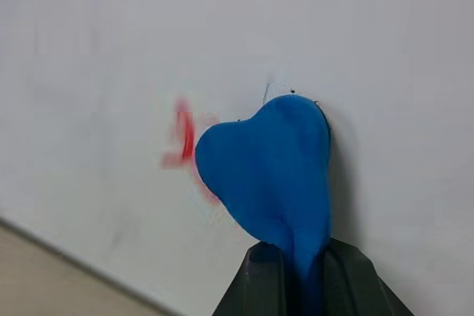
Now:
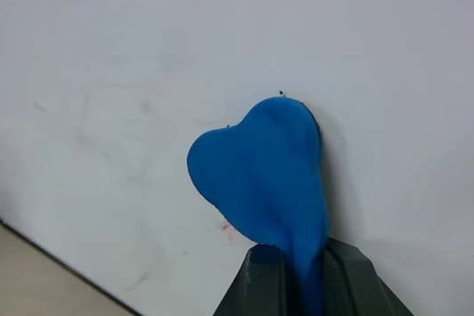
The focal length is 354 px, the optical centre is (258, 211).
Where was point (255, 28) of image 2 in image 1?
out of view
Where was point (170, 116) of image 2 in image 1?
[120, 34]
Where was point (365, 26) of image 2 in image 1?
out of view
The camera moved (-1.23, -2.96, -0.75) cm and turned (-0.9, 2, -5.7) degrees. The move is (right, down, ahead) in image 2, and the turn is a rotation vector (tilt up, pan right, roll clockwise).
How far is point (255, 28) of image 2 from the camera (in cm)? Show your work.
Match in image 1: out of view, so can't triangulate
Estimated depth: about 8.9 cm
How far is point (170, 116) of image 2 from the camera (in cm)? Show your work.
Match in image 1: (120, 34)
Lens distortion: small
Without the rotation = (120, 34) rotated by (0.9, -2, 5.7) degrees = (123, 11)
Parallax in y = 11 - 116 = -105 px
Pixels from centre = 11 - 211 = -200 px
Depth = (focal length * move down - pixels from centre * move ahead) / parallax = (354 * (-2.96) - (-200) * (-0.75)) / (-105) = (-1047.84 - 150) / (-105) = -1197.84 / (-105) = 11.4 cm
